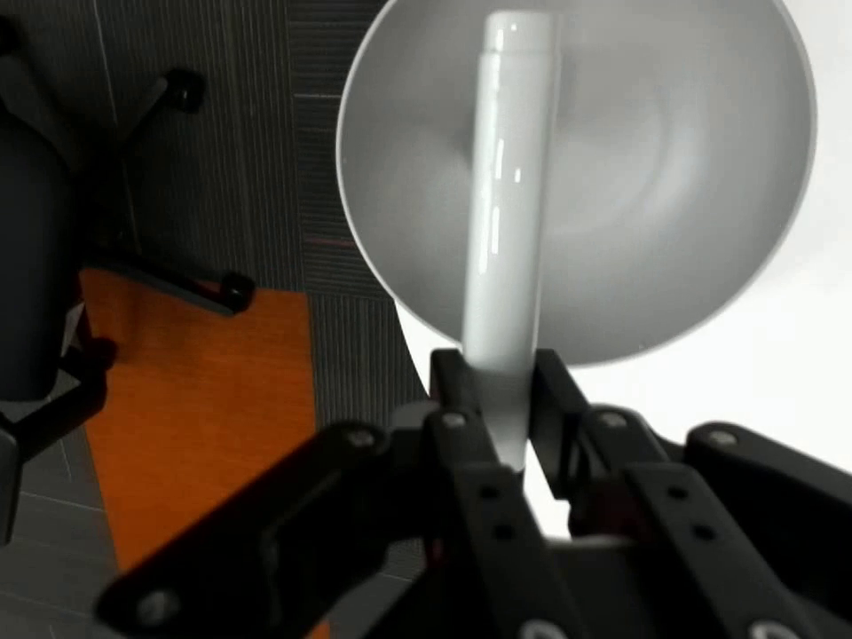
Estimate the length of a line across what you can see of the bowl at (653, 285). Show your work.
True size ≈ 16.9 cm
Edges: (340, 183), (805, 183)
Size in the image = 805 - 340 = 465 px
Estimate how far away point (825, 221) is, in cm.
28.4
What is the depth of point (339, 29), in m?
1.000
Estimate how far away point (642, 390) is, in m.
0.342
